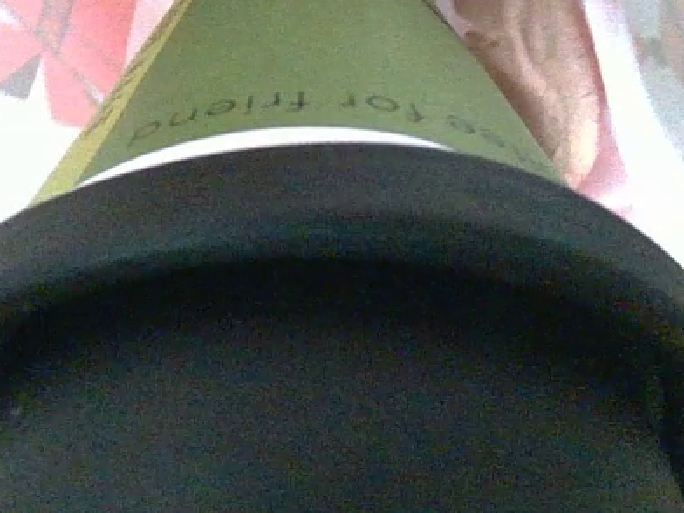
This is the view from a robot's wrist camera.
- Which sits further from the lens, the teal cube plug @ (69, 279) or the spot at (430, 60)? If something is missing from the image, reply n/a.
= n/a
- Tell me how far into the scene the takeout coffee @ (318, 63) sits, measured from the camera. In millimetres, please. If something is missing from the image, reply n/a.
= 82
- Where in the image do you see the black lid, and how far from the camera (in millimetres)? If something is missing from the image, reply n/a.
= (309, 353), 56 mm
